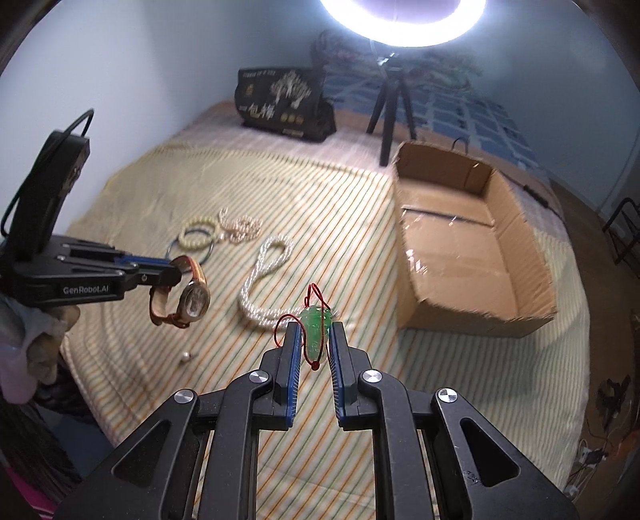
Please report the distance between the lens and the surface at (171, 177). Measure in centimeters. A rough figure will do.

about 39 centimeters

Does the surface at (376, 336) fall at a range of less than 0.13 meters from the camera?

no

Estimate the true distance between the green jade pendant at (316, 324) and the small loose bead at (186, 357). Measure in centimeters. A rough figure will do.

about 16 centimeters

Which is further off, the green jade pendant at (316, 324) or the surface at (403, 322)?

the surface at (403, 322)

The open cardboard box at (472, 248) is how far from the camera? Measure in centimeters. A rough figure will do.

about 27 centimeters

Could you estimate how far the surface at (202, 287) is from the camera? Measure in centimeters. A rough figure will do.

about 17 centimeters

